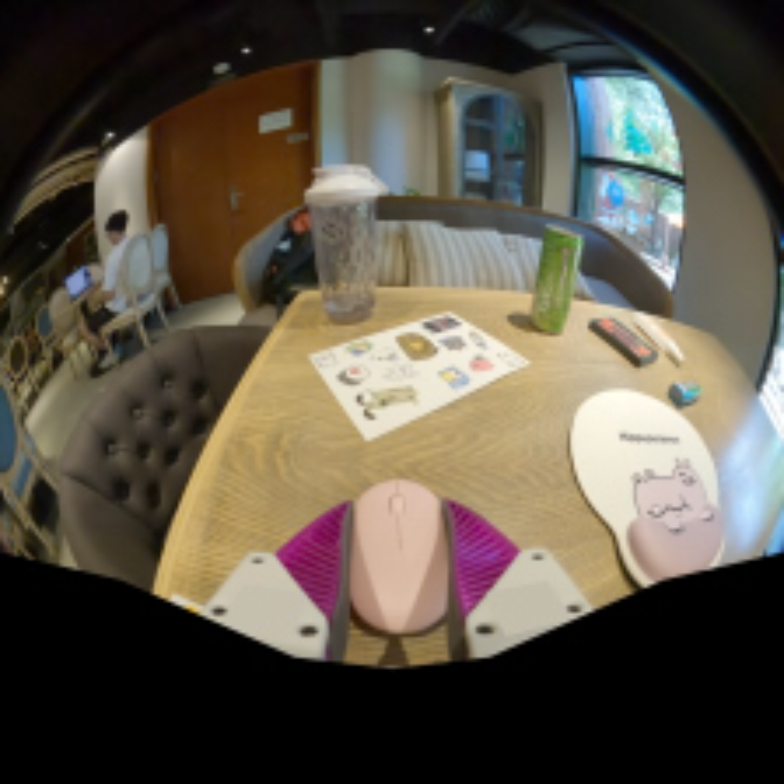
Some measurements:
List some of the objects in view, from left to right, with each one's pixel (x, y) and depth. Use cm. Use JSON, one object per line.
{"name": "white chair", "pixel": [159, 239], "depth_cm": 190.5}
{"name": "clear plastic tumbler", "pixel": [341, 201], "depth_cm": 29.9}
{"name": "striped pillow", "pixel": [393, 267], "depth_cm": 112.7}
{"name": "sticker sheet", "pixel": [400, 376], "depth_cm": 31.8}
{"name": "striped pillow", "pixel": [439, 257], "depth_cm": 105.9}
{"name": "striped pillow", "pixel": [523, 250], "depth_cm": 114.0}
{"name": "green can", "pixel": [561, 250], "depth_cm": 31.6}

